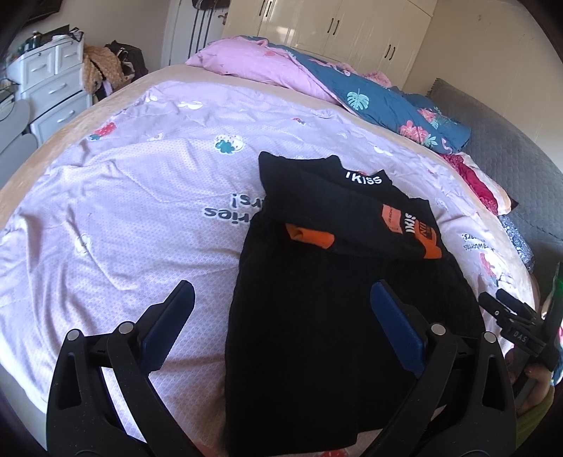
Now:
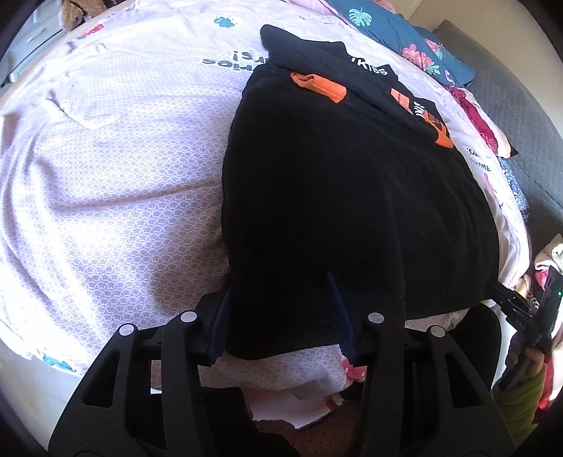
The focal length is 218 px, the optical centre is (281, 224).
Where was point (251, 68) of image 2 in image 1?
[248, 217]
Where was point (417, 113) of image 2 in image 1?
[407, 228]
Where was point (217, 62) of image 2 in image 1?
[218, 213]
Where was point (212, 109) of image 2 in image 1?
[215, 284]
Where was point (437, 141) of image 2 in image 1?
[425, 257]
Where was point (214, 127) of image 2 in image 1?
[217, 306]
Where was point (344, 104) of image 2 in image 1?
[333, 250]
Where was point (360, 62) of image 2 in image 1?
[354, 177]
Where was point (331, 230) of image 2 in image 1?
[300, 391]
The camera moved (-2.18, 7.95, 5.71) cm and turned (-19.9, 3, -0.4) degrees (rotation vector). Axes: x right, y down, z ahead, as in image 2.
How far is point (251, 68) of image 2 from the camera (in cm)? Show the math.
In image 1: (248, 217)
Lens distortion: too large to triangulate
Depth by eye ≈ 20.4 cm
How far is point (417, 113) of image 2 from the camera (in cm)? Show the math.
In image 1: (407, 228)
Lens distortion: too large to triangulate
Depth by eye ≈ 27.8 cm
